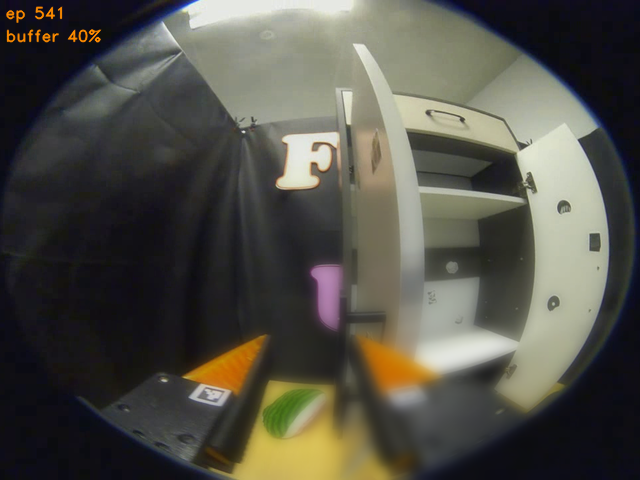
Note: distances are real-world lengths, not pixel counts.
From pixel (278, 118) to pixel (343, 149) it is 83.8 cm.
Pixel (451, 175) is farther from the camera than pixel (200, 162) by 8.1 cm.
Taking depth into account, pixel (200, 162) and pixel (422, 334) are 93.7 cm apart.
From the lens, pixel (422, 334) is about 58.5 cm away.
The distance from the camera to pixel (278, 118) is 94.0 cm.
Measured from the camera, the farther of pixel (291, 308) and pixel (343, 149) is pixel (291, 308).
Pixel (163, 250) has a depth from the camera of 39.7 cm.
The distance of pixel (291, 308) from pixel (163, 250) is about 50.9 cm.
